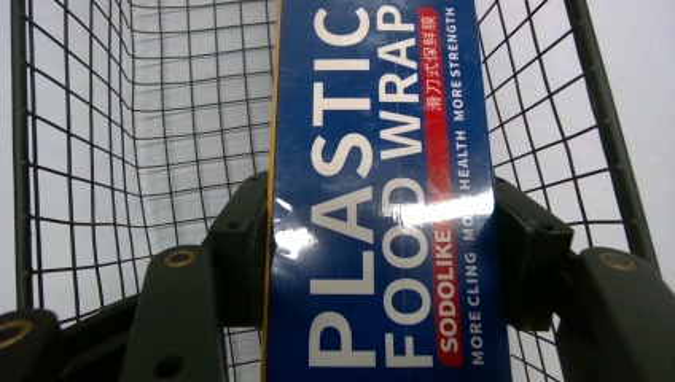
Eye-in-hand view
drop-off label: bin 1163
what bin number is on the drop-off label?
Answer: the drop-off label says bin 1163.
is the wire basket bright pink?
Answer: no, it's dark, almost black
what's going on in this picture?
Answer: a gripper is holding a blue box of plastic food wrap over a dark wire basket.
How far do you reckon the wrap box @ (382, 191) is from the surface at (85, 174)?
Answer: Approximately 6.0 in
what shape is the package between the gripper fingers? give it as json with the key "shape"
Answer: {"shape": "rectangular"}
